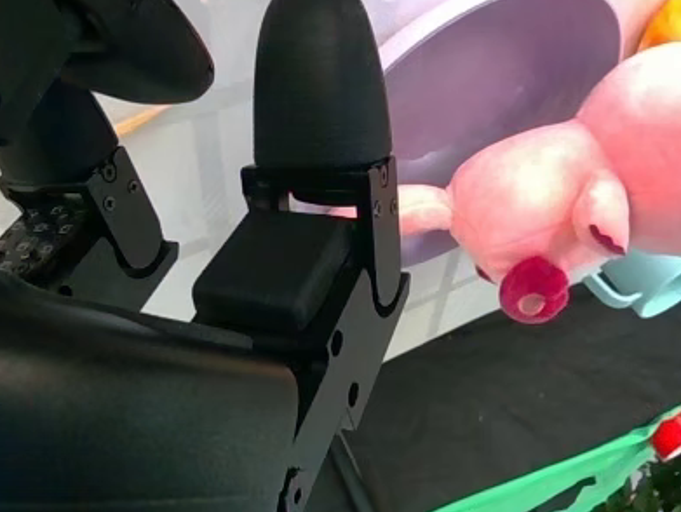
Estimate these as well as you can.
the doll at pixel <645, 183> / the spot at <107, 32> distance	28.3 centimeters
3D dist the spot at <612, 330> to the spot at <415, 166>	77.0 centimeters
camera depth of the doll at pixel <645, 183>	31.7 centimeters
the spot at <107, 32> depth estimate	9.1 centimeters
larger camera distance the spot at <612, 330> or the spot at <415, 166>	the spot at <612, 330>
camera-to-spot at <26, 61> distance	7.9 centimeters
